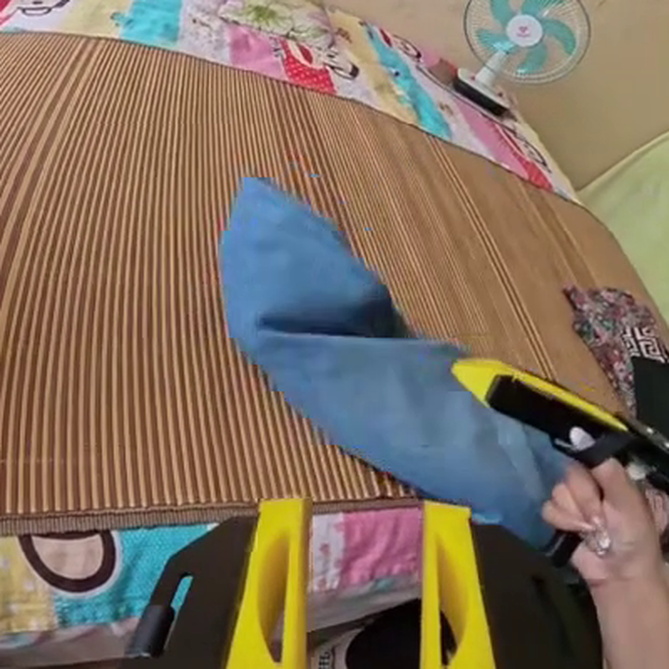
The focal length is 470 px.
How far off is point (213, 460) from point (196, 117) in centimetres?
53.5

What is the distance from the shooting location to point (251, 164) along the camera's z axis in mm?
639

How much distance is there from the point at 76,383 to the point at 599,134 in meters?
2.07

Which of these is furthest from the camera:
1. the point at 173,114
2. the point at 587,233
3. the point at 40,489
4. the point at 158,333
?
the point at 587,233

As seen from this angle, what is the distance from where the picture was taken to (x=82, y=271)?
412mm

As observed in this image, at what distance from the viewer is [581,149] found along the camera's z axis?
1.80 meters

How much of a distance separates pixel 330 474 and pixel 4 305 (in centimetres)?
31.4

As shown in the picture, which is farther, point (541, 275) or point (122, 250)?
point (541, 275)

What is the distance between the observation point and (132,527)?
28.7 centimetres

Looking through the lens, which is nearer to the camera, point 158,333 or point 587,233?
point 158,333

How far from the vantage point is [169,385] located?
0.37 meters

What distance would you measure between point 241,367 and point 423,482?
18.6 cm

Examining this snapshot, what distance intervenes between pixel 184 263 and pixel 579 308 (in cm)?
66.0

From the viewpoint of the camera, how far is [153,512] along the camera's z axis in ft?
0.98

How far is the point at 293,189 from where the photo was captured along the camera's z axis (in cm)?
63.6

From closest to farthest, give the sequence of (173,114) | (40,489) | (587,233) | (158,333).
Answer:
(40,489)
(158,333)
(173,114)
(587,233)

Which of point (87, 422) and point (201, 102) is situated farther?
point (201, 102)

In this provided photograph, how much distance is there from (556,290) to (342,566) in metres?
0.67

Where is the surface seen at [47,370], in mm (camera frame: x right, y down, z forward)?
(-220, 12, 336)

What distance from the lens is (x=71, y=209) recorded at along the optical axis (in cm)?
45.7

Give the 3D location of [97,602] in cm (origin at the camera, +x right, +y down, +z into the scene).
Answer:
(-16.5, 16.5, 25.9)

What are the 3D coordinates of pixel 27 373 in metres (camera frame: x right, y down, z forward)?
(-0.233, 0.012, 0.327)

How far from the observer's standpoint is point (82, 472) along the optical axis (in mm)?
296
